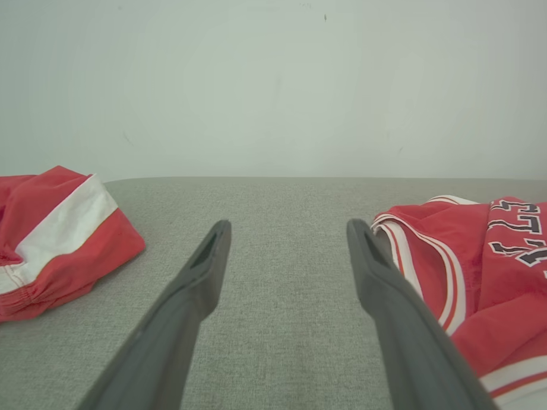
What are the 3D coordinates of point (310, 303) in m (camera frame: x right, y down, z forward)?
(0.032, 0.085, 0.243)

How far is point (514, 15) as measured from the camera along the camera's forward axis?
20.72 inches

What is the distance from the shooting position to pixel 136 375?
0.06m

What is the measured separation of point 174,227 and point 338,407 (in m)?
0.26

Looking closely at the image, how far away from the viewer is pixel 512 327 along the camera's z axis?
171 millimetres

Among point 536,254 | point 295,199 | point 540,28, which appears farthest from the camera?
point 540,28

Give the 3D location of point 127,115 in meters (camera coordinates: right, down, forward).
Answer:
(-0.306, -0.187, 0.623)

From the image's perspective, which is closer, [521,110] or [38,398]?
[38,398]

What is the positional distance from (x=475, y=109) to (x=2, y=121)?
40.22 inches

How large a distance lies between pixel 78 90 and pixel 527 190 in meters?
0.84

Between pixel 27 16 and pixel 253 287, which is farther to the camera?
pixel 27 16

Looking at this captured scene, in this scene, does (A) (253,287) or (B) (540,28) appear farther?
(B) (540,28)

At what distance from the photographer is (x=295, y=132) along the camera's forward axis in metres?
0.63

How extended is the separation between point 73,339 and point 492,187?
569 millimetres

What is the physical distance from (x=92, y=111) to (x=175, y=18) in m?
0.26

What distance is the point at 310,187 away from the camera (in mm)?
436

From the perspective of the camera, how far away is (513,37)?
1.778 ft

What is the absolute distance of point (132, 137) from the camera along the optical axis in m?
0.64

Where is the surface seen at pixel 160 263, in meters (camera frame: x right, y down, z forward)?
(-0.113, 0.059, 0.292)

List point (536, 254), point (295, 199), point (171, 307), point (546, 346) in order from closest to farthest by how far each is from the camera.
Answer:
point (171, 307) → point (546, 346) → point (536, 254) → point (295, 199)

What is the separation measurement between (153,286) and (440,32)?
65.5cm

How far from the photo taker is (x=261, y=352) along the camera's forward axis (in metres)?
0.21

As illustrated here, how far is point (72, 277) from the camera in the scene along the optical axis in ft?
0.78
